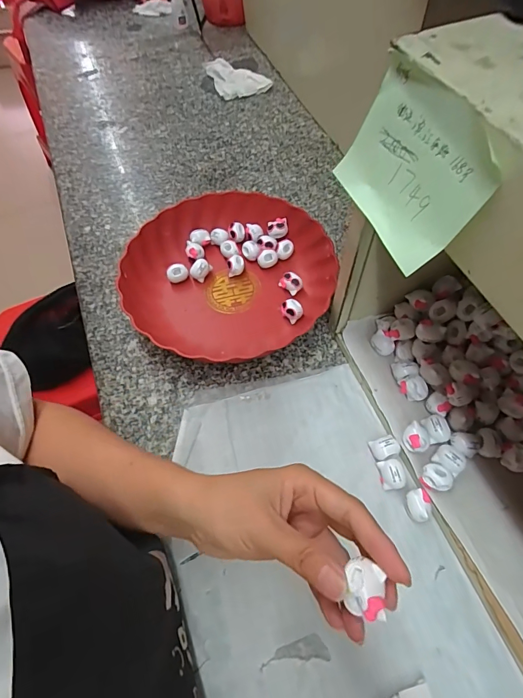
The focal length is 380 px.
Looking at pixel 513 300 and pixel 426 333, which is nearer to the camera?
pixel 513 300

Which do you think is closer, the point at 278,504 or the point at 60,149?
the point at 278,504

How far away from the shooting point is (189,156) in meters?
0.63

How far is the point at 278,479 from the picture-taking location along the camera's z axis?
8.84 inches

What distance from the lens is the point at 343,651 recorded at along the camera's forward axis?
0.951 ft

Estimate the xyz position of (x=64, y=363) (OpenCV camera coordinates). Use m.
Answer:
(-0.353, 0.026, 0.687)

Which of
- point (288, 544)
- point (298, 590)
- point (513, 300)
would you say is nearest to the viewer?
point (513, 300)

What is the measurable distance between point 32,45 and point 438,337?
1175 millimetres

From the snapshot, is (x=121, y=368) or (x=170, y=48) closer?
(x=121, y=368)

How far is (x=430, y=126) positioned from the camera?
0.636ft

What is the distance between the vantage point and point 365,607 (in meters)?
0.18

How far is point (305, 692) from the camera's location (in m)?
0.28

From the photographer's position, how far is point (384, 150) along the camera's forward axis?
22.3 cm

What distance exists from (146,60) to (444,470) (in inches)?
37.56

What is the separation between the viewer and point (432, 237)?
0.20 meters

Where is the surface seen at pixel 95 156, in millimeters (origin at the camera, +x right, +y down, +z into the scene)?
(-281, -323, 648)

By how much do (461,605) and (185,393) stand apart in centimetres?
30.4

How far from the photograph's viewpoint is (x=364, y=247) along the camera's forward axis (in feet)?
1.03

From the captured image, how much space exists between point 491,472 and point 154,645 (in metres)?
0.30

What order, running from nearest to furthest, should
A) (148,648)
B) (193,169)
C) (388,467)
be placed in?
1. (148,648)
2. (388,467)
3. (193,169)

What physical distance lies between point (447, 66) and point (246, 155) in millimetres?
488

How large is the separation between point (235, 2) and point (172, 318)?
2.706 feet

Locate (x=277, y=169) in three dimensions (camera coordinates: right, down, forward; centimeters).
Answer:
(2.5, -28.0, 60.1)
